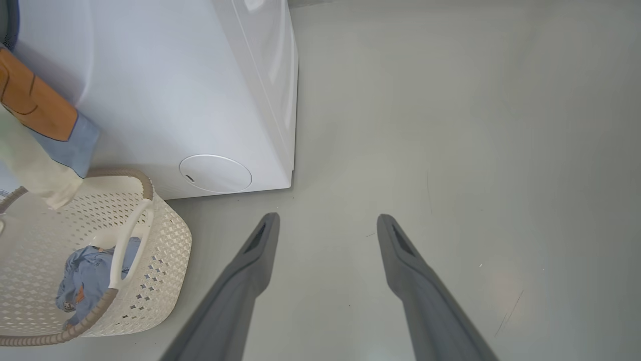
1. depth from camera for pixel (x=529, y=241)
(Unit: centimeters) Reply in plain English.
From the lens, pixel (x=529, y=241) is about 33 centimeters away.
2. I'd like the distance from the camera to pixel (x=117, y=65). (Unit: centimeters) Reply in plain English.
The distance between the lens and pixel (x=117, y=65) is 22 centimeters.
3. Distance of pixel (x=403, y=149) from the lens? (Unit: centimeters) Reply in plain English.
Measured from the camera, pixel (x=403, y=149) is 45 centimeters away.
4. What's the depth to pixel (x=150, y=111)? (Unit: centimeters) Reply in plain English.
The camera is separated from pixel (x=150, y=111) by 27 centimeters.
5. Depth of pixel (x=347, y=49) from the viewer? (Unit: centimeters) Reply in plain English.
Looking through the camera, pixel (x=347, y=49) is about 64 centimeters away.
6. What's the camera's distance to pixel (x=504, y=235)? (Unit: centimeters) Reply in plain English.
In this image, the depth of pixel (x=504, y=235) is roughly 34 centimeters.
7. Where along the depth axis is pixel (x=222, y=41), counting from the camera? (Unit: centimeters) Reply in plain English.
Pixel (x=222, y=41) sits 21 centimeters from the camera.
